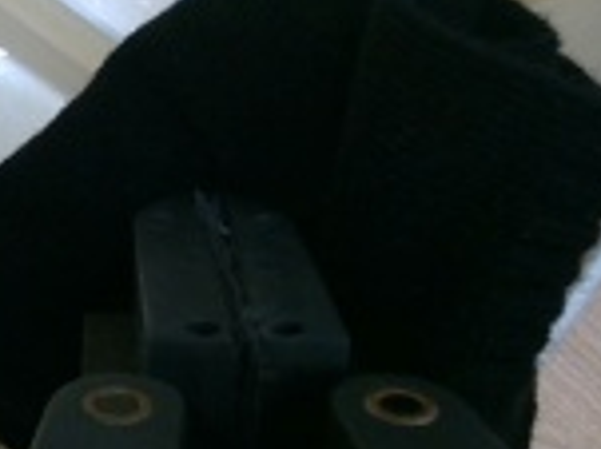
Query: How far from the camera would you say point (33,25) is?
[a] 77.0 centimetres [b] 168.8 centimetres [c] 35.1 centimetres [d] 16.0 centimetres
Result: d
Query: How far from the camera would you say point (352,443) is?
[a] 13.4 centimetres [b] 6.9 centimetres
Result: b
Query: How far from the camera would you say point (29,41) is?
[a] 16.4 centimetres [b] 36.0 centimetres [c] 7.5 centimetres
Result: a
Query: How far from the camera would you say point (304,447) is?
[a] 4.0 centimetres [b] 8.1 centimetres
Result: b
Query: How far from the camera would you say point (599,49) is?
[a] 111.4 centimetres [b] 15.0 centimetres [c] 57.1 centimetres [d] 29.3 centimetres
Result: b
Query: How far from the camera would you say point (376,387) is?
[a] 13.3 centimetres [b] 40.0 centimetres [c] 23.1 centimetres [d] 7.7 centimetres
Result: d
